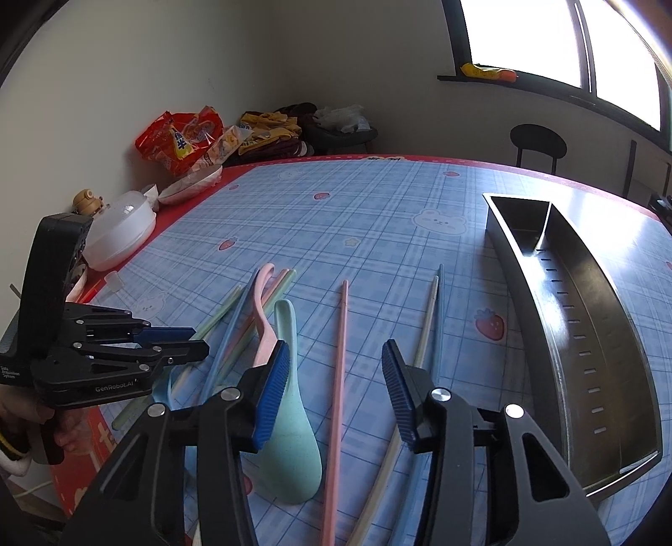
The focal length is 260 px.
### For the log: distance between the surface at column 202, row 132 and the surface at column 326, row 427?
0.830 m

### Compute the depth of the surface at column 449, row 114 in camera coordinates.
0.890 m

### i need the depth for the surface at column 348, row 447
0.127 m

### How far does the camera sit from the surface at column 457, row 354?
0.157 m

